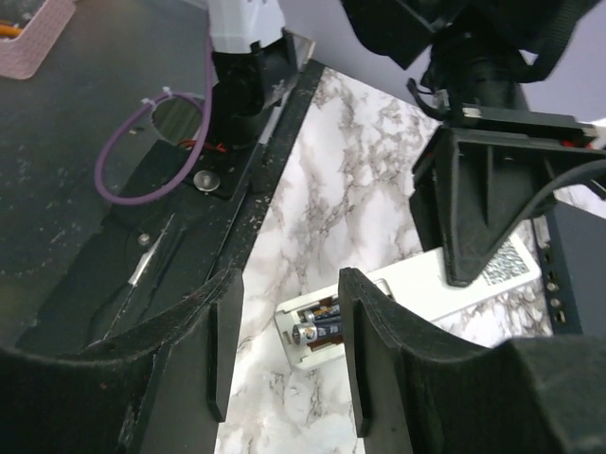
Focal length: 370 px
Q1. How far away from the fingertips is the battery near (306, 333)?
A: 0.9cm B: 4.0cm C: 8.6cm D: 1.9cm
A1. B: 4.0cm

